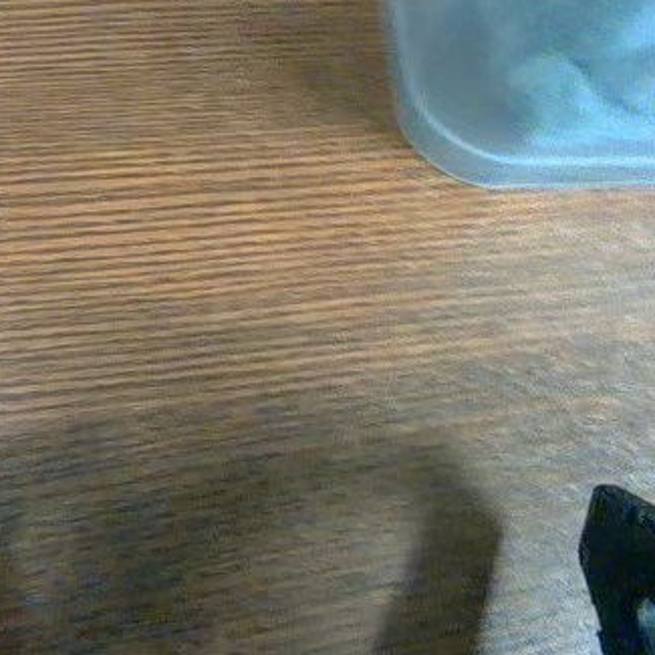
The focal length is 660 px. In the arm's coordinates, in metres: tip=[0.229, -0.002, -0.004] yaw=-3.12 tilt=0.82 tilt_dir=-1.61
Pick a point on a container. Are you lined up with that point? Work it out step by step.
Container: pixel (619, 57)
Spot straight below the gripper: (258, 527)
Error right in the image ≈ 0.048 m
Error up in the image ≈ 0.064 m
Image right, in the arm's axes = (cos(yaw), sin(yaw)) = (cos(-3.12), sin(-3.12)) = (-1.000, -0.022)
Image up, in the arm's axes = (-sin(yaw), cos(yaw)) = (0.022, -1.000)
Move = error right × image right + error up × image up = 0.048 × (-1.000, -0.022) + 0.064 × (0.022, -1.000) = (-0.047, -0.065) m
Target = tip + move = (0.229, -0.002) + (-0.047, -0.065) = (0.182, -0.067) m
Distance to move = √((-0.047)² + (-0.065)²) = 0.080 m
Lined up (within 0.02 m)? 0.080 ≥ 0.02, so no
